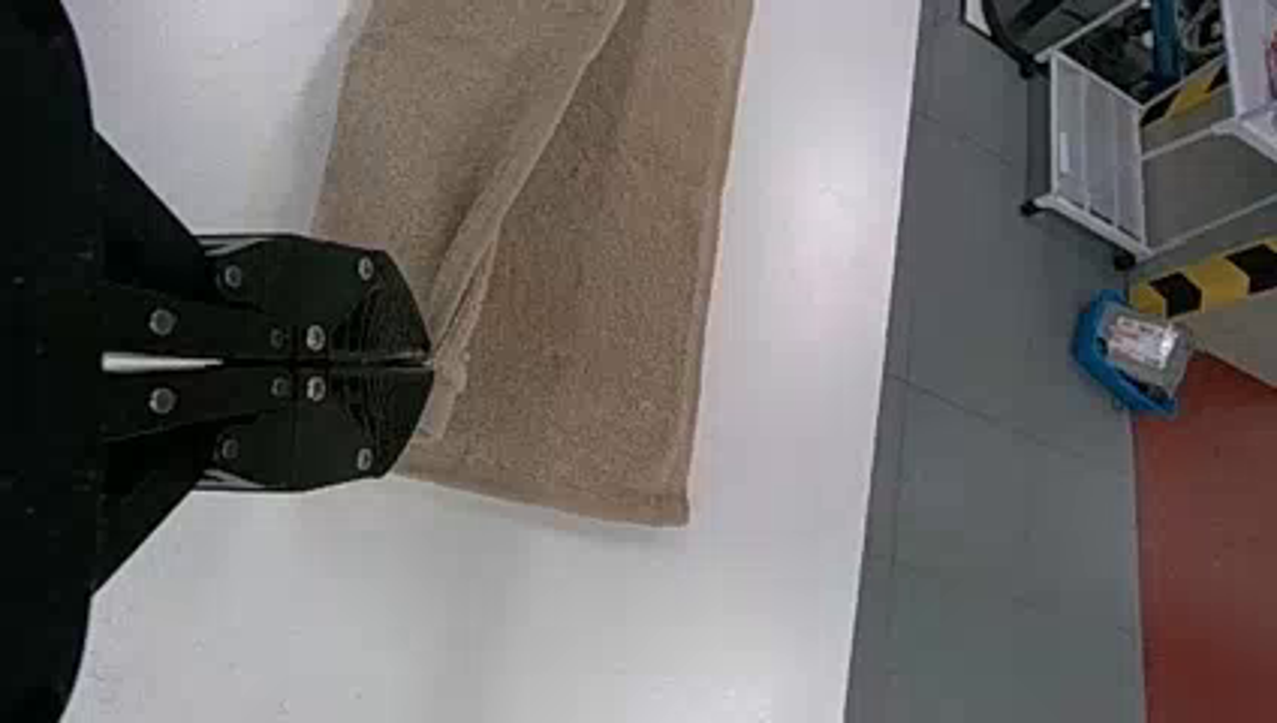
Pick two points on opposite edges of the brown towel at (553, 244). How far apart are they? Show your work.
Actual span ≈ 19.8 cm
Edges: (321, 215), (712, 264)
Span in pixels = √((712 − 321)² + (264 − 215)²) = 394 px
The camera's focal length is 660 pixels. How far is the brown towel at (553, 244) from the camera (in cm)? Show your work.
Distance from the camera = focal length × actual span / span in pixels = 660 × 19.8 / 394 = 33.2 cm
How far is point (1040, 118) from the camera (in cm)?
195.2
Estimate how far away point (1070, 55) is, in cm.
209.2
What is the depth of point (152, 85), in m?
0.288
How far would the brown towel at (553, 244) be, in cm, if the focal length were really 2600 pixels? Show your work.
Distance from the camera = focal length × actual span / span in pixels = 2600 × 19.8 / 394 = 130.7 cm
